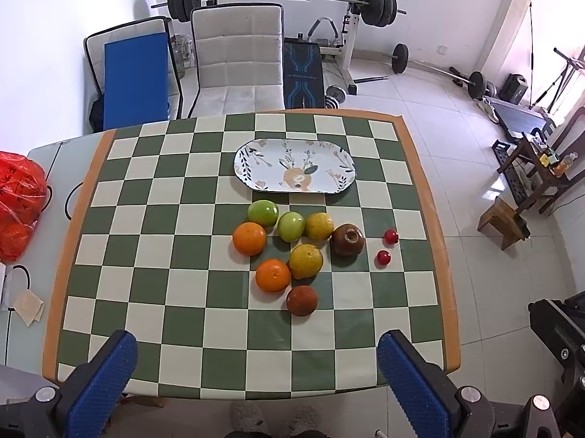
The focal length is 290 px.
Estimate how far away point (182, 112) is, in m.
1.31
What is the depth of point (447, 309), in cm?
52.8
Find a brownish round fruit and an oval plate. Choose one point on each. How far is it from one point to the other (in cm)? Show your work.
Brownish round fruit: at (303, 297), depth: about 50.3 cm
Oval plate: at (279, 166), depth: about 67.5 cm
Gap across the image: about 28.0 cm
Depth gap = 67.5 - 50.3 = 17.2 cm
Straight-line distance = sqrt(gap across the image^2 + depth gap^2) = sqrt(28.0^2 + 17.2^2) = 32.9 cm
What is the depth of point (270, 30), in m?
1.04
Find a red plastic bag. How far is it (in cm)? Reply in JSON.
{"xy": [18, 194], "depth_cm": 55.9}
